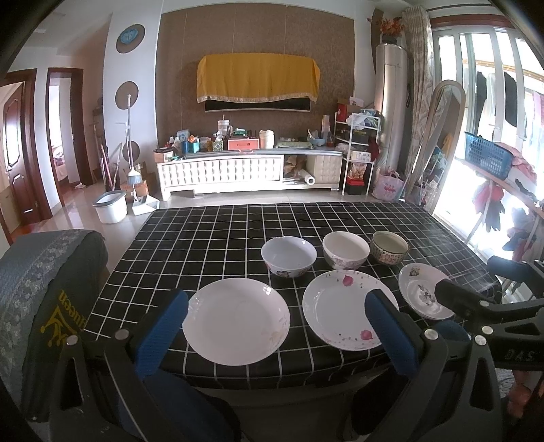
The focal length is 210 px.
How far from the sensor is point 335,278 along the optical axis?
1.372ft

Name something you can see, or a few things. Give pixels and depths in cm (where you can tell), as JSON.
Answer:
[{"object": "small patterned plate", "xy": [420, 289], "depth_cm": 39.8}, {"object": "plain white plate", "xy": [236, 319], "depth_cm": 33.9}, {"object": "white bowl", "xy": [289, 254], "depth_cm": 48.1}, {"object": "pink-flowered plate", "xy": [342, 308], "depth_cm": 36.9}, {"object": "patterned bowl", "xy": [390, 247]}, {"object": "grey patterned cover", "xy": [40, 289]}]

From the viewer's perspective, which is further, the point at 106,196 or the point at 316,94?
the point at 316,94

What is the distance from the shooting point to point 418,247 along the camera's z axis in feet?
1.830

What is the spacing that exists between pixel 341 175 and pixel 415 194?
978 mm

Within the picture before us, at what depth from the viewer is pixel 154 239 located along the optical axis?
0.548 meters

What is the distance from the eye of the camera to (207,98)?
164.0 centimetres

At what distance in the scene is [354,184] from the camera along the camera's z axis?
2.006 meters

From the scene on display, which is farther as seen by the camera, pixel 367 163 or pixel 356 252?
pixel 367 163

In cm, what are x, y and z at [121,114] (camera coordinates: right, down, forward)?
(-165.4, -121.8, 154.0)

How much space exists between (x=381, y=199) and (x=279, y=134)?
127.4 centimetres

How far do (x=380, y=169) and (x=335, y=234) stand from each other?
1.857m

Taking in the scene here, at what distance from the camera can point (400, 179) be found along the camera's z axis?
6.190 feet

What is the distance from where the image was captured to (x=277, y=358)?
287mm

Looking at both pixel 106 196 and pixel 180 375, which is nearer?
pixel 180 375

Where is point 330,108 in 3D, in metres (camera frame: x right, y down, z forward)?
(0.603, -1.294, 1.939)

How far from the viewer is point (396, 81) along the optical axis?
57.84 inches

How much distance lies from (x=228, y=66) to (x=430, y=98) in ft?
6.928
